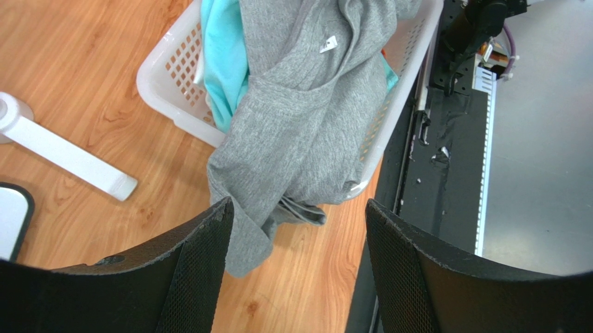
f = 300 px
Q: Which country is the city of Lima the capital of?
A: Peru
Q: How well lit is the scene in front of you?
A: Brightly and clearly lit
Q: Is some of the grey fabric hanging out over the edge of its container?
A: Yes, part of the grey fabric hangs over the edge.
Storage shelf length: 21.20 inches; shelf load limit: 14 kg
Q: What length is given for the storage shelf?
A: 21.20 inches
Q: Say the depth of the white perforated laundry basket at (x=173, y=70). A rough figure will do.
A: Roughly 34 cm from the viewpoint.
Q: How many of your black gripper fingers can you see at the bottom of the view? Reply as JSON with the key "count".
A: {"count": 2}
